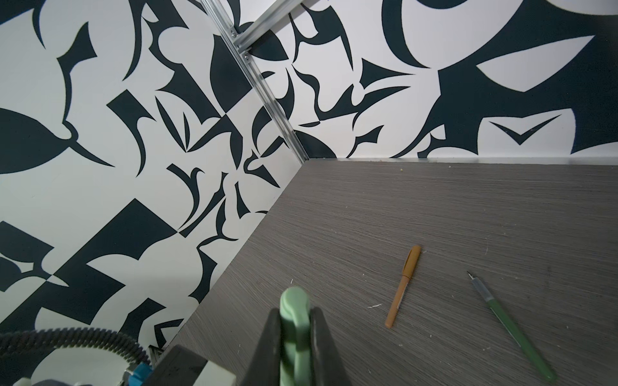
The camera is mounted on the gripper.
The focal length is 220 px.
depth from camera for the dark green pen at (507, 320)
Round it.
About 26 cm from the camera.
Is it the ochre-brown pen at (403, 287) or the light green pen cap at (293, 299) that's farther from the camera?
The ochre-brown pen, by depth.
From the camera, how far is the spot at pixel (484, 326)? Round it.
The depth is 28 cm.
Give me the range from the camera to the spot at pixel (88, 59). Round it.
It's about 46 cm away.
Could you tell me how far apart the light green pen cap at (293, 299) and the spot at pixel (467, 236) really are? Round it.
Just about 39 cm.
